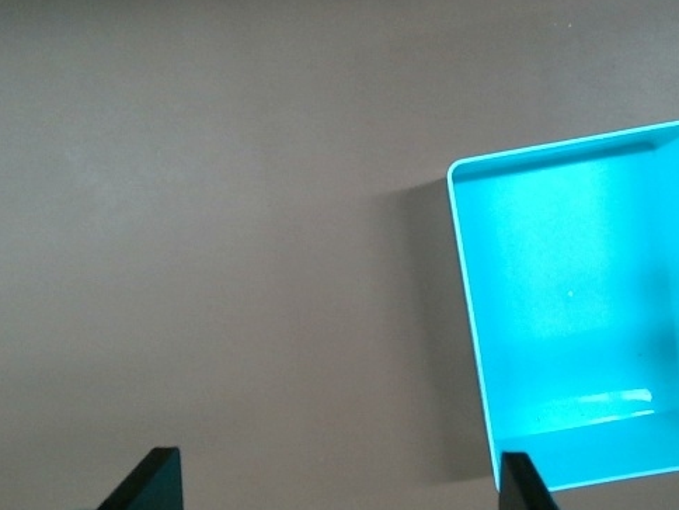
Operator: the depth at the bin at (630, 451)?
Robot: 51.7 cm from the camera.
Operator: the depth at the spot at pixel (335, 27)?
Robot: 55.7 cm from the camera.
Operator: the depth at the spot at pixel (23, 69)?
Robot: 59.4 cm from the camera.
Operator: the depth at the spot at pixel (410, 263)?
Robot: 57.6 cm from the camera.
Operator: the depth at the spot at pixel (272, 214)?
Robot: 58.5 cm from the camera.
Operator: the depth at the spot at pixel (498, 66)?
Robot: 54.5 cm from the camera.
